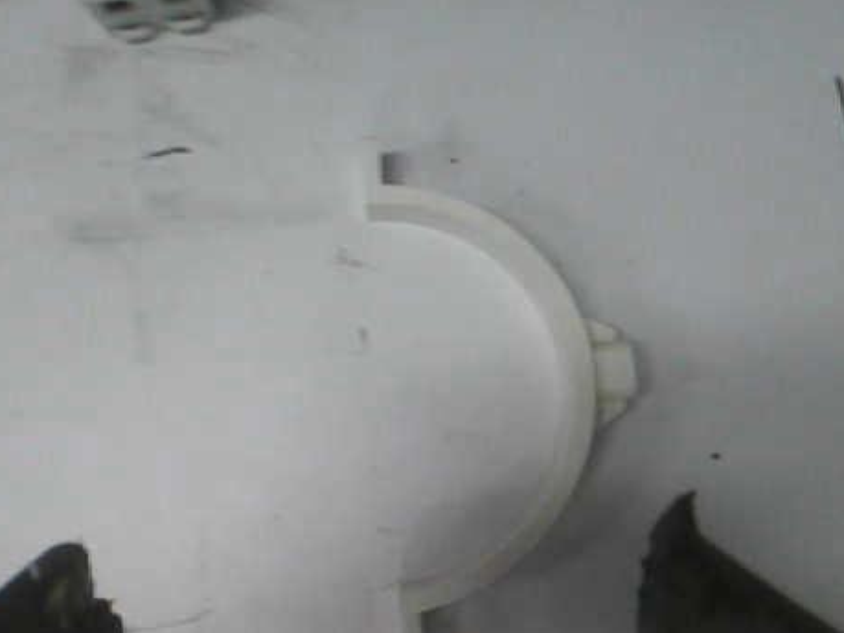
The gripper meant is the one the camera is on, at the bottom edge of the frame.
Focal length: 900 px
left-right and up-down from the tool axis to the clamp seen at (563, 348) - 5.8 cm to the right, then 2.3 cm down
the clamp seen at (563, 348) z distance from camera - 27.2 cm
